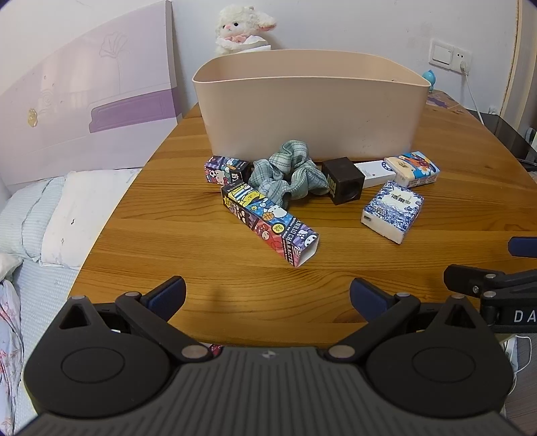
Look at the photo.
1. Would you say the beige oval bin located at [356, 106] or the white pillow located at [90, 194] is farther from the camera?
The white pillow is further.
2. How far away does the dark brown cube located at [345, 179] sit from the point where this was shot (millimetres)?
Roughly 240 millimetres.
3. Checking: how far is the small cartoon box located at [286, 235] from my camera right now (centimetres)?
It's 20.6 centimetres away.
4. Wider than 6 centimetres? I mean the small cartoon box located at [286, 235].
No.
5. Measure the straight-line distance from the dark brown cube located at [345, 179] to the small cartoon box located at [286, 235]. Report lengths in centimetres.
Around 8.9 centimetres.
